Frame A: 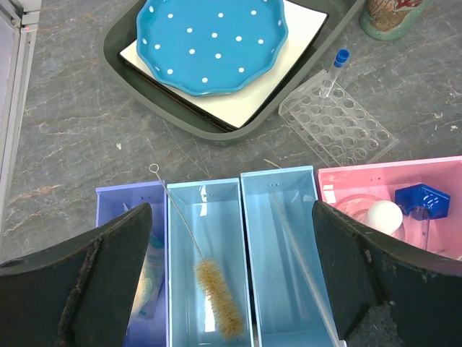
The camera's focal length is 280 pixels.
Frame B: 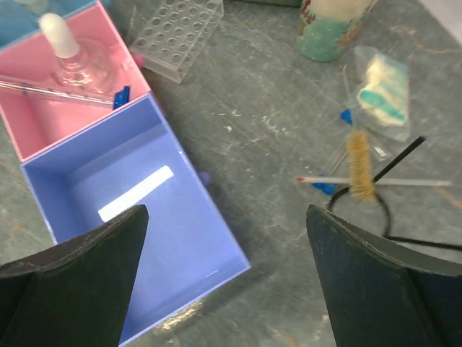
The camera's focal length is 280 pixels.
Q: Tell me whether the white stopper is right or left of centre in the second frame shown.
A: Left.
